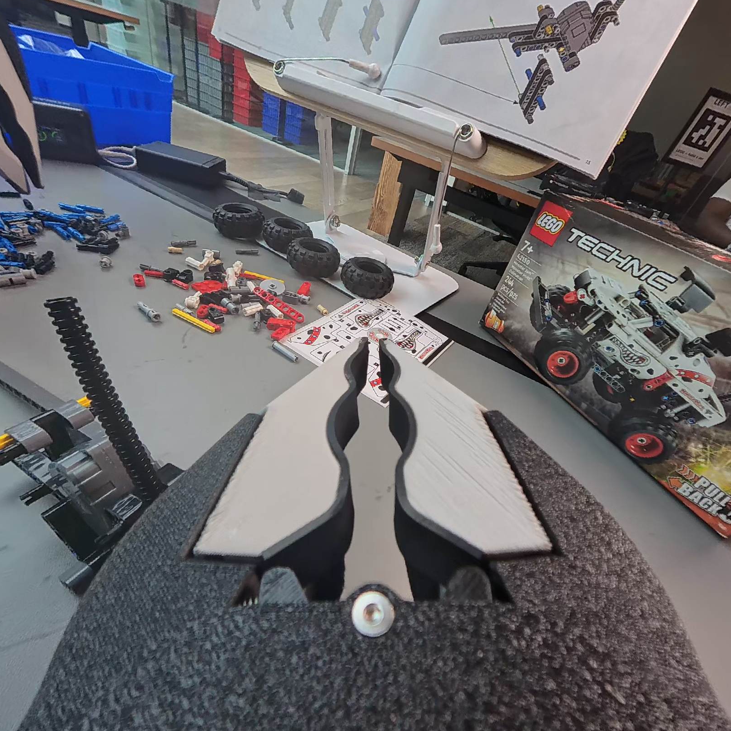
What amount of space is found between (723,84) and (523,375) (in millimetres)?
3649

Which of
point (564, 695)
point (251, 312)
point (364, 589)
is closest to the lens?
point (564, 695)

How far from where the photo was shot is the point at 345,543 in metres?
0.08

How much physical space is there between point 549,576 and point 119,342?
28.7 cm

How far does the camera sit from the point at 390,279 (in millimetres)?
385

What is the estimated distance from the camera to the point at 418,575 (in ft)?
0.58

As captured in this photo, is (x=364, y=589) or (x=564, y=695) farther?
(x=364, y=589)

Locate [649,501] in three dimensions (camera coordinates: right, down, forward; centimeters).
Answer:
(20.1, 9.7, 24.9)

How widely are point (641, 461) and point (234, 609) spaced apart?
321 millimetres

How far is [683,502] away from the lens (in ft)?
0.83

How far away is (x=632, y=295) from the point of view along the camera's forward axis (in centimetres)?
26.6

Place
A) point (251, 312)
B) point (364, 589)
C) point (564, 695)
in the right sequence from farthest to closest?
1. point (251, 312)
2. point (364, 589)
3. point (564, 695)

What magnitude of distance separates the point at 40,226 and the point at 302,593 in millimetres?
439

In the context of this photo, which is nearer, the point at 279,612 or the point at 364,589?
the point at 279,612

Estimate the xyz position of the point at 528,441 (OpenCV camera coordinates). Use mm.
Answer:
(39, 18, 85)

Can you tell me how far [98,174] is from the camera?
48.6cm

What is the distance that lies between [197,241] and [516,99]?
0.33 m

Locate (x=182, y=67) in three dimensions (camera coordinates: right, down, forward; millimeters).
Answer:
(-2161, -3529, 4547)

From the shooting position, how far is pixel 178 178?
0.55m

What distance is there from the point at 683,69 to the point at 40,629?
3947 mm

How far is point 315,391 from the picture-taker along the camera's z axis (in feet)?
0.34

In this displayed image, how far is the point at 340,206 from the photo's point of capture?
2996 mm
